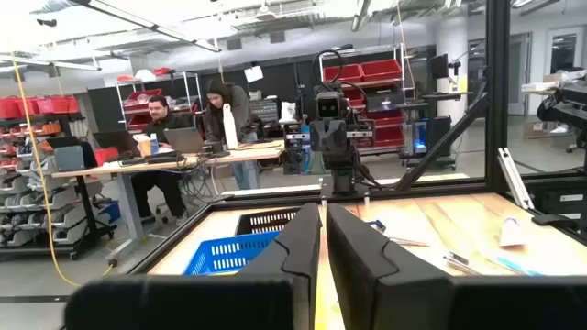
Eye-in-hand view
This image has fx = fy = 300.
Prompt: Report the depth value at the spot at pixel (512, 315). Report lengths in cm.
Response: 3.6

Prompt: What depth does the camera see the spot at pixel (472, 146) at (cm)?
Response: 330.0

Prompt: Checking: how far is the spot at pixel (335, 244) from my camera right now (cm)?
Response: 9.1

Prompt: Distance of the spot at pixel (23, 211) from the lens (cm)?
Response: 263.7

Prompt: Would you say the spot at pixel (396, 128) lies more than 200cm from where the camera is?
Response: Yes

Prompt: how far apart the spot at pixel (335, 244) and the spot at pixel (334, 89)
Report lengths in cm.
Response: 58.6

